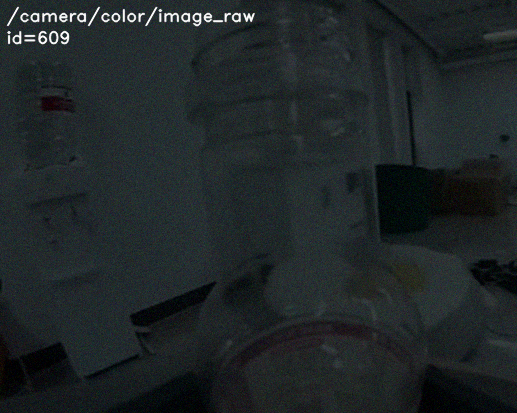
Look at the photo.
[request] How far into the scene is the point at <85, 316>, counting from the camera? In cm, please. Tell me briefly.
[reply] 103cm, roughly.
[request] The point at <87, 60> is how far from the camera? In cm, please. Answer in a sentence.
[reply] The depth is 125cm.
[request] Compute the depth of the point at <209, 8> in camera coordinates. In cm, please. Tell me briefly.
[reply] Roughly 165cm from the viewpoint.
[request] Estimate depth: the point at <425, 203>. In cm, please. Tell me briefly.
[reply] Estimated at 234cm.
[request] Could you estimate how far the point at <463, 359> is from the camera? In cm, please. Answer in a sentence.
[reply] It's 72cm away.
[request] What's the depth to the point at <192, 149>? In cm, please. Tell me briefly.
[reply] Somewhere near 163cm.
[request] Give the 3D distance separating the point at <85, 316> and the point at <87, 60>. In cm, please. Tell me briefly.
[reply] Close to 114cm.
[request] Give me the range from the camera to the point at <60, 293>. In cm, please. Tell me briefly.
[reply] 98cm from the camera.
